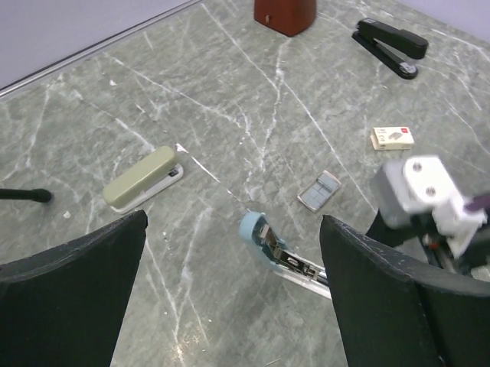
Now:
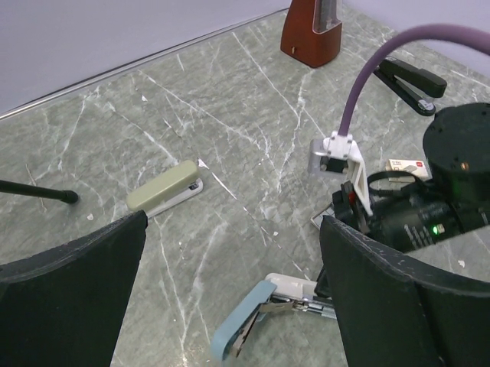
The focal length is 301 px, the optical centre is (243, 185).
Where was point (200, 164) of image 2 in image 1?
[179, 149]
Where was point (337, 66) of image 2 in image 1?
[314, 33]
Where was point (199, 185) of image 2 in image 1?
[179, 171]
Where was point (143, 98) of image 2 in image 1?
[112, 82]
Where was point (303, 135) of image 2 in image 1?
[284, 109]
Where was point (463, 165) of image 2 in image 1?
moved
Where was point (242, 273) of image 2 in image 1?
[231, 258]
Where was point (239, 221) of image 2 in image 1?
[224, 205]
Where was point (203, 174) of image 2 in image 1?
[182, 159]
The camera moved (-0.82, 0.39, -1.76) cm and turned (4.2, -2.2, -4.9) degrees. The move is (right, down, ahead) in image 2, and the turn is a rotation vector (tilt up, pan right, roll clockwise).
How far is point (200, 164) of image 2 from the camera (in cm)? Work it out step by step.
In image 1: (179, 149)
Lens distortion: small
Without the rotation = (179, 149) rotated by (-4.2, 2.2, 4.9) degrees = (194, 167)
Shift in x = 194 - 200 = -6 px, too small to triangulate
Depth by eye ≈ 47.2 cm
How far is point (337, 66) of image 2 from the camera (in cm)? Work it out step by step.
In image 1: (314, 33)
Lens distortion: small
Without the rotation = (314, 33) rotated by (-4.2, 2.2, 4.9) degrees = (335, 65)
Shift in x = 335 - 337 = -2 px, too small to triangulate
Depth by eye ≈ 62.7 cm
